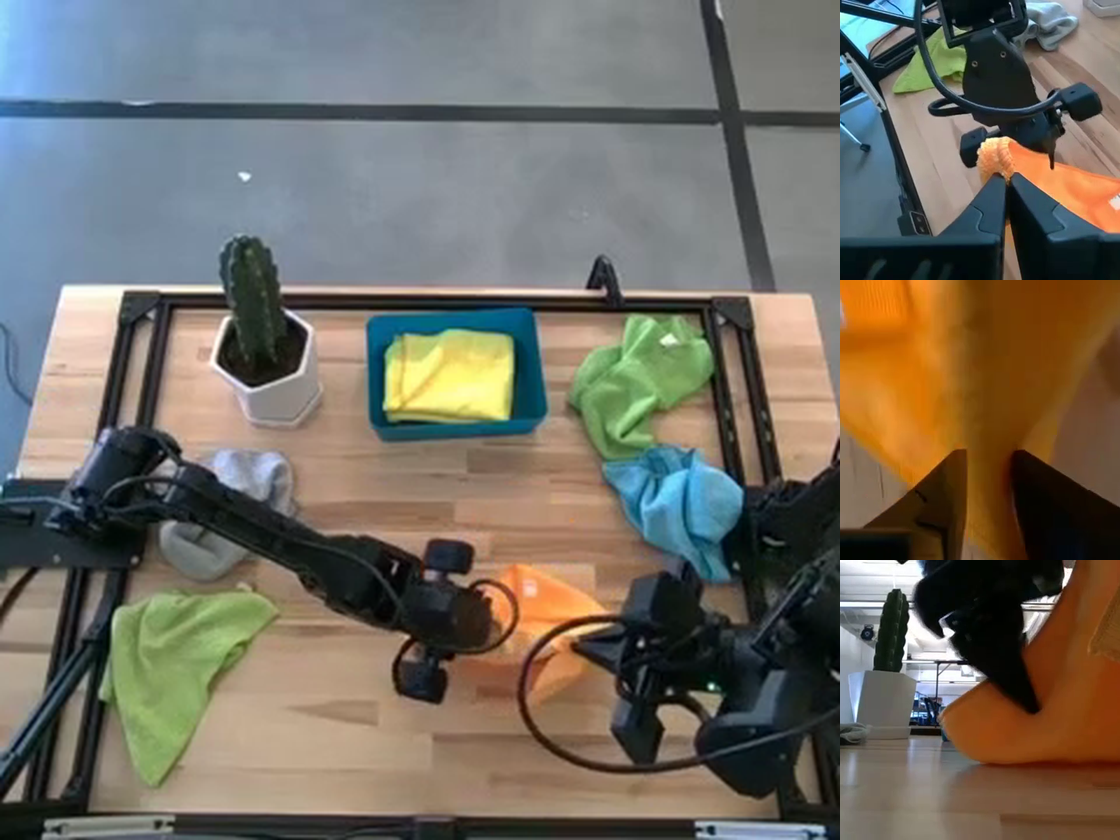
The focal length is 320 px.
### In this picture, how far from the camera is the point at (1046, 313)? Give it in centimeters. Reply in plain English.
It's roughly 13.9 cm from the lens.

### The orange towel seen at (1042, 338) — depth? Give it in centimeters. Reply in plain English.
The orange towel seen at (1042, 338) sits about 13.9 cm away.

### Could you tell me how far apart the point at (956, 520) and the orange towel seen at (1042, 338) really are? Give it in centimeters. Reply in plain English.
9.5 cm

